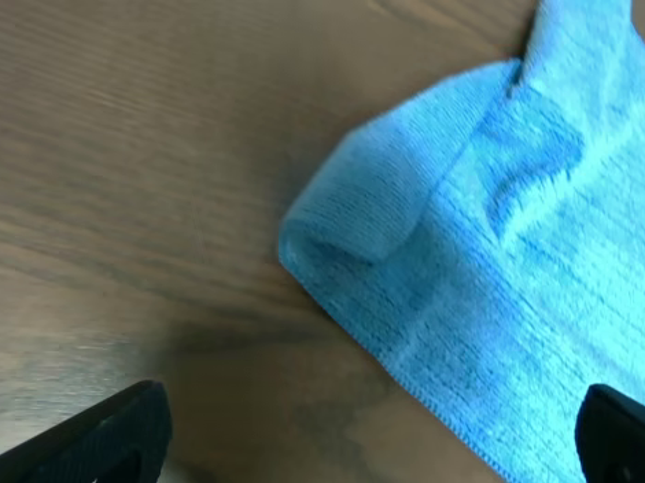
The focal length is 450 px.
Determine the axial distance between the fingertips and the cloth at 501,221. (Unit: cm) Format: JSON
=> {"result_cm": 13.9}
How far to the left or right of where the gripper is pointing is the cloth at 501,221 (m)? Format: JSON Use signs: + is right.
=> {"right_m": 0.068}
